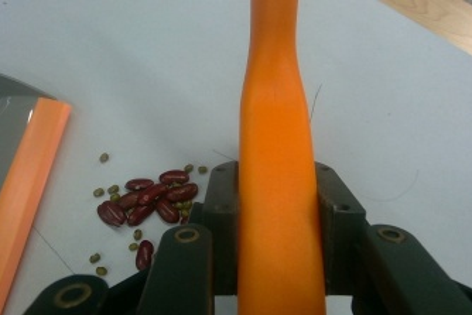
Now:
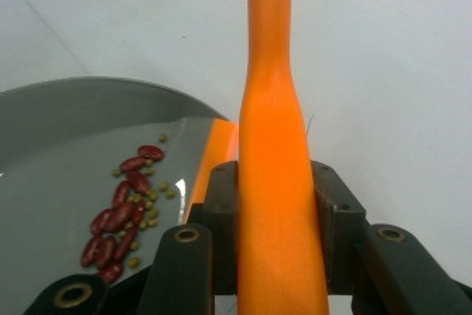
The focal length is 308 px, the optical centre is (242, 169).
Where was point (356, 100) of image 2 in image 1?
[185, 74]
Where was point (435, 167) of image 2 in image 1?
hidden
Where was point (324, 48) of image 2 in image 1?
[163, 16]
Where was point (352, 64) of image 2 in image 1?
[189, 34]
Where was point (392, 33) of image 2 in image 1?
out of view
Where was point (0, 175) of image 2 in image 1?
out of view
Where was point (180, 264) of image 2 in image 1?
on the gripper
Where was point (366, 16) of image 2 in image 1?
out of view
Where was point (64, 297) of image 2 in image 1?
on the gripper
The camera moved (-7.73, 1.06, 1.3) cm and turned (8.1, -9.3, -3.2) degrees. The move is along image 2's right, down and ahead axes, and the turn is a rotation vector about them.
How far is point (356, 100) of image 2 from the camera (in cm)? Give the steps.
Match in image 1: (185, 74)
Lens distortion: small
With the camera's turn undone = (185, 74) rotated by (-8.1, 9.3, 3.2) degrees = (241, 120)
Disparity in x = 241 - 356 = -115 px
Pixels from centre = 241 - 242 = -1 px
Depth = (focal length * move right - pixels from centre * move ahead) / disparity = (308 * (-7.73) - (-1) * 1.3) / (-115) = (-2380.84 - (-1.3)) / (-115) = -2379.54 / (-115) = 20.7 cm
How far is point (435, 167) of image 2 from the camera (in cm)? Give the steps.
Match in image 1: hidden, so can't triangulate
Depth by eye ~ 17.4 cm
